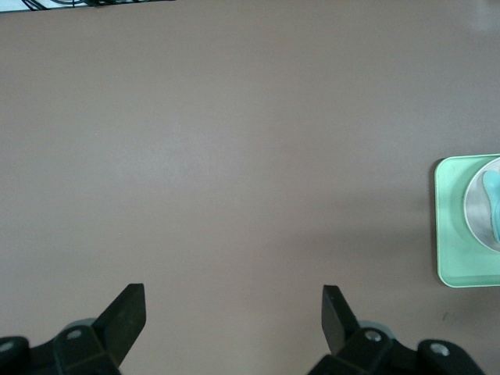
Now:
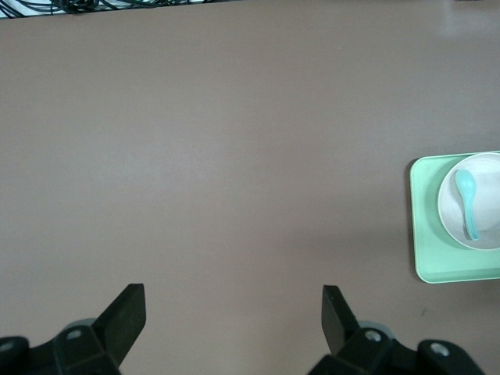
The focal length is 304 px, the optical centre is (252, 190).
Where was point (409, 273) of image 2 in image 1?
[431, 276]
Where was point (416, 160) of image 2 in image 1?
[441, 160]
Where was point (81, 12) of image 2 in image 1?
[102, 5]
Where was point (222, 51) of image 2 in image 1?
[243, 45]
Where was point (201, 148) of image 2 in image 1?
[220, 143]
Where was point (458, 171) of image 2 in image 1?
[486, 172]
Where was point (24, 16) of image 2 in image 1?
[46, 8]
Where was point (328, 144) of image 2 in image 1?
[350, 141]
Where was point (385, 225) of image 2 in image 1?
[407, 226]
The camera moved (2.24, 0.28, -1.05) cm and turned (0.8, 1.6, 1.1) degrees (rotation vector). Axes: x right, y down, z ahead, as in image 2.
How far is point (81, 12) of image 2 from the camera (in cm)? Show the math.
Same point in image 1: (102, 5)
Lens distortion: small
Corrected for the turn = (102, 5) rotated by (-0.8, -1.6, -1.1) degrees = (89, 11)
Disparity in x = 89 - 81 = 8 px, too small to triangulate
Estimated depth ~ 62.7 cm
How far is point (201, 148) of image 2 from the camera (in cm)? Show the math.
Same point in image 1: (220, 143)
Lens distortion: small
Corrected for the turn = (220, 143) rotated by (-0.8, -1.6, -1.1) degrees = (211, 148)
Disparity in x = 211 - 201 = 10 px
Pixels from centre = 211 - 252 = -41 px
Depth = (focal length * move right - pixels from centre * move ahead) / disparity = (304 * 2.24 - (-41) * (-1.05)) / 10 = (680.96 - 43.05) / 10 = 637.91 / 10 = 63.8 cm
